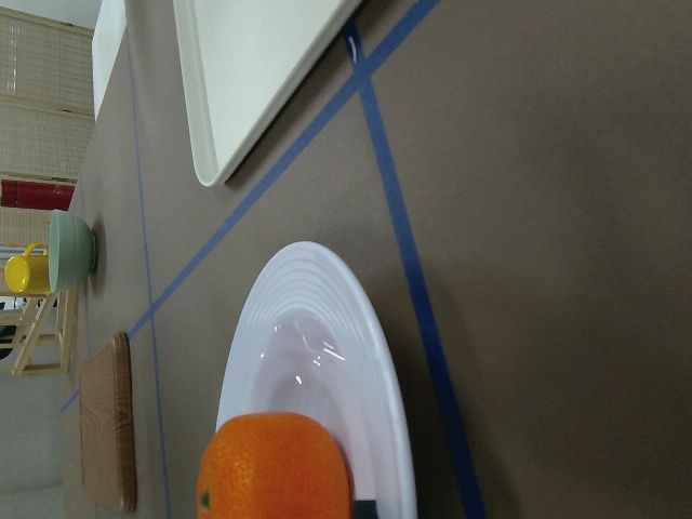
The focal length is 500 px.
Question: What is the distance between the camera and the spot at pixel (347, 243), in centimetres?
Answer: 25.3 cm

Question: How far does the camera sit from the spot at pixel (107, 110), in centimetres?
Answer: 76.8 cm

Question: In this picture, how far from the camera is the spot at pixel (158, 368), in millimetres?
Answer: 526 mm

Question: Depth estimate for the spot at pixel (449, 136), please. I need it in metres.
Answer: 0.199 m

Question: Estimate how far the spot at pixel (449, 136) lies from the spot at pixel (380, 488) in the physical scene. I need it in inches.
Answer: 5.2 in

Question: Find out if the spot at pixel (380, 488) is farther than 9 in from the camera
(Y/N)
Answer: N

